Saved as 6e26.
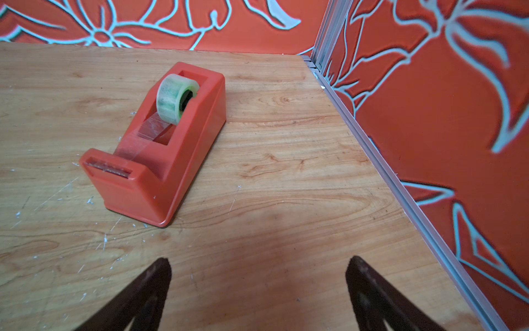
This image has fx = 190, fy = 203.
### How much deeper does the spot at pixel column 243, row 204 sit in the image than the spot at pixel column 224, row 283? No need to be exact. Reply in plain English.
The offset in depth of the spot at pixel column 243, row 204 relative to the spot at pixel column 224, row 283 is 4 centimetres.

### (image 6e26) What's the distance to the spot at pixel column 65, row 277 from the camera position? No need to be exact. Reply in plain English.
The depth of the spot at pixel column 65, row 277 is 14 centimetres.

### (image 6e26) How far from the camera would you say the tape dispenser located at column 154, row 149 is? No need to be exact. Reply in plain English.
From the lens, the tape dispenser located at column 154, row 149 is about 15 centimetres away.

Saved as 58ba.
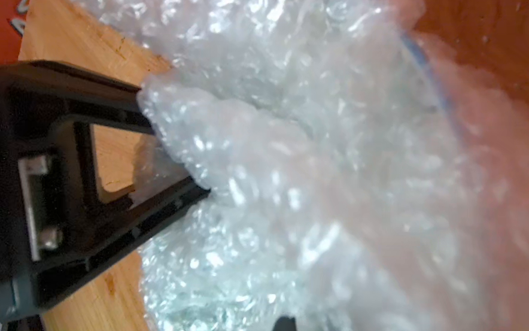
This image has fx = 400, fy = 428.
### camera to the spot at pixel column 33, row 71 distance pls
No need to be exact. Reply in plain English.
The image puts the spot at pixel column 33, row 71 at a depth of 14 centimetres.

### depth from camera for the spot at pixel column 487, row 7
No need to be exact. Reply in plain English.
From the lens, the spot at pixel column 487, row 7 is about 11 centimetres away.

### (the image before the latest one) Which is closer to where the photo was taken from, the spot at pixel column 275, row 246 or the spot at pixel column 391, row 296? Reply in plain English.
For the spot at pixel column 275, row 246 versus the spot at pixel column 391, row 296, closer to the camera is the spot at pixel column 391, row 296.

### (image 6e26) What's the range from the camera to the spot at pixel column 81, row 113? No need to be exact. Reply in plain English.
The camera's distance to the spot at pixel column 81, row 113 comes out to 24 centimetres.

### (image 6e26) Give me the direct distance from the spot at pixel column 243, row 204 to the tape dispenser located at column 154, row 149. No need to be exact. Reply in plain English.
A string stretched from the spot at pixel column 243, row 204 to the tape dispenser located at column 154, row 149 would measure 9 centimetres.

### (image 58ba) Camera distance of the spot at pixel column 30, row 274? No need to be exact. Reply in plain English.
The camera sees the spot at pixel column 30, row 274 at a depth of 14 centimetres.

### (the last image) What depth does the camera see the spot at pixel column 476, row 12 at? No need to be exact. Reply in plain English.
Looking through the camera, the spot at pixel column 476, row 12 is about 12 centimetres away.

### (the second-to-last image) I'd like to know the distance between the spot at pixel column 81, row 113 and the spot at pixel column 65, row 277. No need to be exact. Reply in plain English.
The 3D distance between the spot at pixel column 81, row 113 and the spot at pixel column 65, row 277 comes to 19 centimetres.

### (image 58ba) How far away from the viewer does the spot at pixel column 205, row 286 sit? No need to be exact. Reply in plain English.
From the look of it, the spot at pixel column 205, row 286 is 14 centimetres from the camera.

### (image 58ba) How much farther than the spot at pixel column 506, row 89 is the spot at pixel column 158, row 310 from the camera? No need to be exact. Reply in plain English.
With the spot at pixel column 506, row 89 set to zero depth, the spot at pixel column 158, row 310 sits at 5 centimetres.

